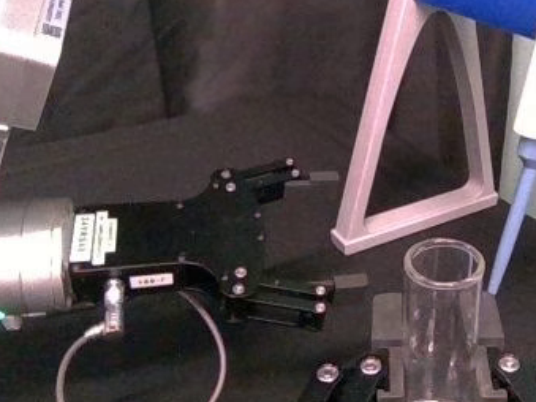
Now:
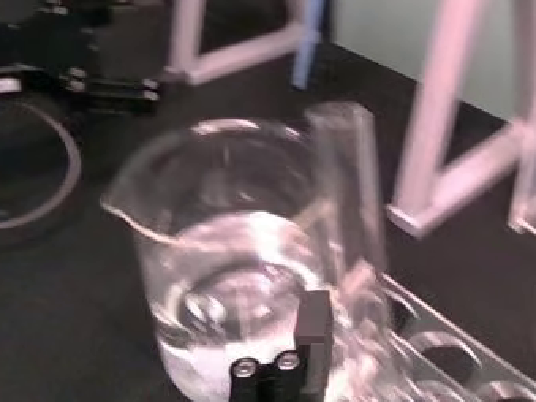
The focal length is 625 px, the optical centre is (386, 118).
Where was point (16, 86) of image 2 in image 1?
[174, 280]
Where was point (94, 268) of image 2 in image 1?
out of view
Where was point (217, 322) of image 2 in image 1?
out of view
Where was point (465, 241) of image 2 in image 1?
out of view
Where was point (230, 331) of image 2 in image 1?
out of view
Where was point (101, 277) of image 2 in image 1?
out of view
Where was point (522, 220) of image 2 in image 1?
out of view
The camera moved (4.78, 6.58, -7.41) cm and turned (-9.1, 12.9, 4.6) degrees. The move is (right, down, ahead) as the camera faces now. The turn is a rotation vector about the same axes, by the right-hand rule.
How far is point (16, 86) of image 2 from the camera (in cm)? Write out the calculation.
Match in image 1: (174, 280)
Lens distortion: small
Corrected for the turn = (174, 280) rotated by (9.1, -12.9, -4.6) degrees = (23, 212)
Parallax in y = 212 - 86 = 126 px
Pixels from centre = 212 - 118 = 94 px
Depth = (focal length · move down - pixels from centre · move ahead) / parallax = (625 · 6.58 - 94 · (-7.41)) / 126 = (4112.5 - (-696.54)) / 126 = 4809.04 / 126 = 38.2 cm
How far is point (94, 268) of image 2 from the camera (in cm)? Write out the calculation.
Match in image 1: out of view, so can't triangulate
Depth ≈ 38.8 cm
